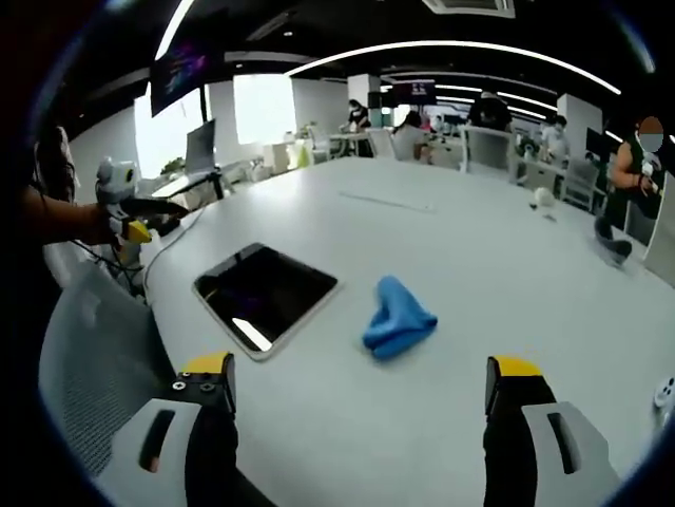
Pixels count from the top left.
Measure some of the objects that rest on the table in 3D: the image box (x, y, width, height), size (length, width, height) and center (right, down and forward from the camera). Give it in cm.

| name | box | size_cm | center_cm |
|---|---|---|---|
| blue cloth | [363, 276, 75, 83] | [9.1, 8.5, 3.2] | [5.5, 7.0, 23.8] |

